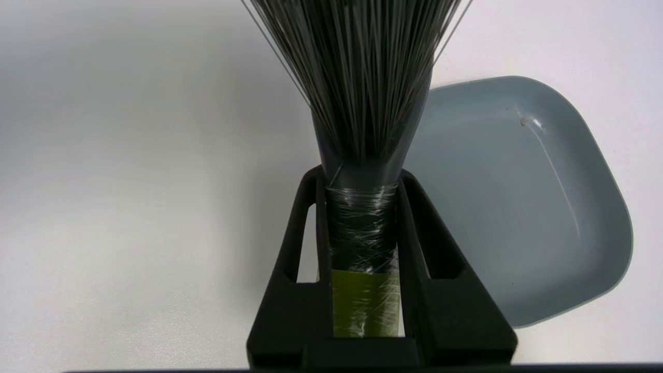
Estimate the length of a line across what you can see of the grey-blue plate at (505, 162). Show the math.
Physical size ≈ 14.8 cm
Edge pixels: (454, 85), (597, 296)
Apparent size = √((597 - 454)² + (296 - 85)²) = 255 px
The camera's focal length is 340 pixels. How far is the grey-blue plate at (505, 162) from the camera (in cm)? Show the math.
Distance = focal length · physical size / apparent size = 340 · 14.8 / 255 = 19.7 cm
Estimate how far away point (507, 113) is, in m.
0.223
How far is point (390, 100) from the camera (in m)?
0.085
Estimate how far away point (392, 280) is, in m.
0.107
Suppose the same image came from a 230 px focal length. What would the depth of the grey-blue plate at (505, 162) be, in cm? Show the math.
Distance = focal length · physical size / apparent size = 230 · 14.8 / 255 = 13.3 cm
